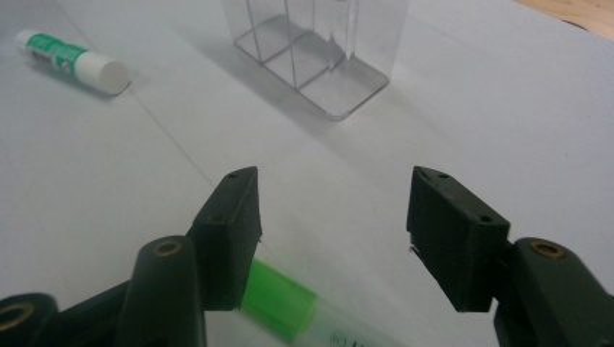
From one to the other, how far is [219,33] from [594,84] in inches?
11.44

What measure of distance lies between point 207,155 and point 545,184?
0.21 m

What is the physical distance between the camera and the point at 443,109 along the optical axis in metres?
0.22

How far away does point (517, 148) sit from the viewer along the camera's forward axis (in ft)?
0.65

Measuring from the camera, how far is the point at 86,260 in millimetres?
176

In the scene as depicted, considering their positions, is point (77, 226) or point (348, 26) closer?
point (348, 26)

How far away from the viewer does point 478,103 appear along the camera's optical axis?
218 mm

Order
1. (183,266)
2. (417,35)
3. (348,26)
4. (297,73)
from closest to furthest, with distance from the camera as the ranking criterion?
1. (183,266)
2. (348,26)
3. (297,73)
4. (417,35)

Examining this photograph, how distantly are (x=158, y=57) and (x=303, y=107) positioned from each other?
0.14 m

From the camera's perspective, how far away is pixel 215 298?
75mm

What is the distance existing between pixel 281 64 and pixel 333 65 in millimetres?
57

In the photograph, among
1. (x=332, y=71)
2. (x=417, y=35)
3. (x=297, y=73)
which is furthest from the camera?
(x=417, y=35)

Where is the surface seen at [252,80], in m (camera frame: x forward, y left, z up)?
(0.242, 0.041, 0.071)

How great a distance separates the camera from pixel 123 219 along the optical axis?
0.19 meters

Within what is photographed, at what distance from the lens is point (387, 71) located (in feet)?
0.71

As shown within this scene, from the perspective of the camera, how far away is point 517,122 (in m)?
0.21

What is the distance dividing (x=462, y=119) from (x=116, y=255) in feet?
0.76

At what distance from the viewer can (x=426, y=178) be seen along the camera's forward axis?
0.300ft

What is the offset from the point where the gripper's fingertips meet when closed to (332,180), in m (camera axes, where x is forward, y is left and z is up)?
(0.081, -0.007, 0.002)

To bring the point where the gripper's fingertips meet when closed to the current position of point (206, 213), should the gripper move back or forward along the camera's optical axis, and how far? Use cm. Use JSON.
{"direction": "back", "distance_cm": 3.7}

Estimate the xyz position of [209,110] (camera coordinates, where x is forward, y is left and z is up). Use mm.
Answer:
(228, 70, 45)

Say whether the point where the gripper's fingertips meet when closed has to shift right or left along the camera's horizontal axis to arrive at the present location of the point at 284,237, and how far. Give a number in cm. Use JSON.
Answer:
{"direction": "left", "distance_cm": 2.1}

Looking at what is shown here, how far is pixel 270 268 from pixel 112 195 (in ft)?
0.38

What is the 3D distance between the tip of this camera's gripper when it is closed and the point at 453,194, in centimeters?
4.3

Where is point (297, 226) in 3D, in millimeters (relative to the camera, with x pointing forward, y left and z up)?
(179, 5, -30)

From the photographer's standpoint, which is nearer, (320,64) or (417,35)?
(320,64)

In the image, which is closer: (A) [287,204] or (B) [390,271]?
(B) [390,271]
